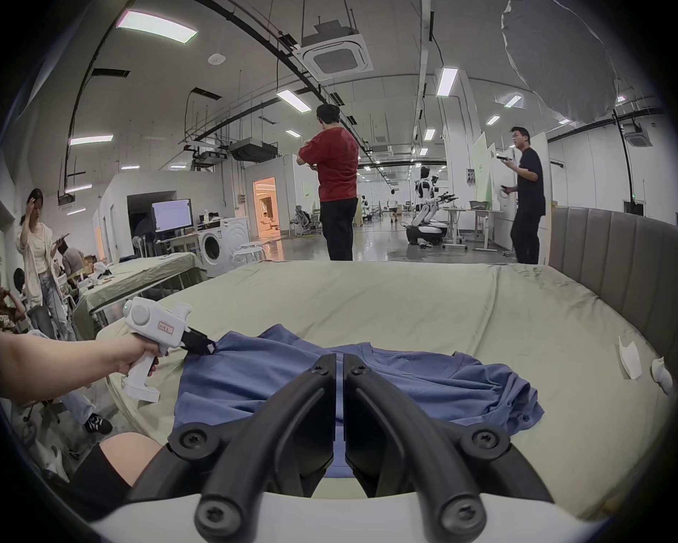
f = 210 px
further back: the spot at pixel (182, 326) or the spot at pixel (259, 278): The spot at pixel (259, 278).
further back: the spot at pixel (261, 336) or the spot at pixel (301, 201): The spot at pixel (301, 201).
further back: the spot at pixel (334, 343) or the spot at pixel (229, 131): The spot at pixel (229, 131).
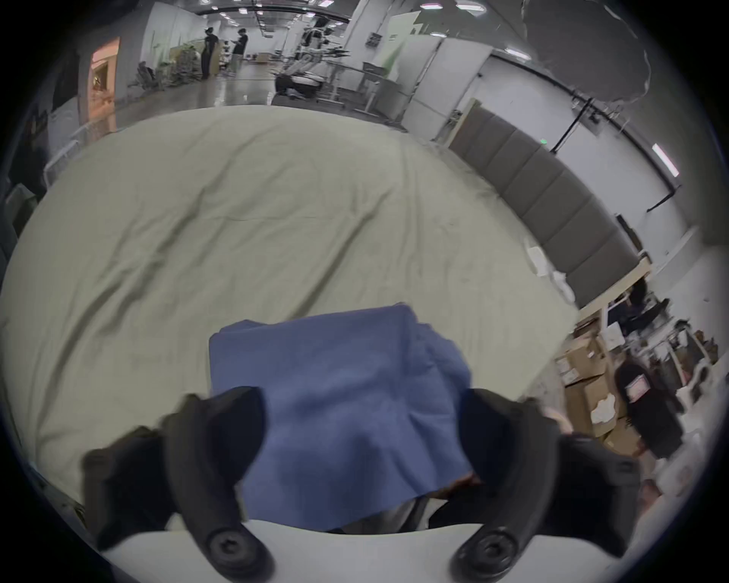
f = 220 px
further back: the spot at pixel (208, 341) or the spot at pixel (304, 232): The spot at pixel (304, 232).
further back: the spot at pixel (354, 262) or the spot at pixel (506, 168): The spot at pixel (506, 168).
further back: the spot at pixel (371, 305) or the spot at pixel (279, 313): The spot at pixel (371, 305).
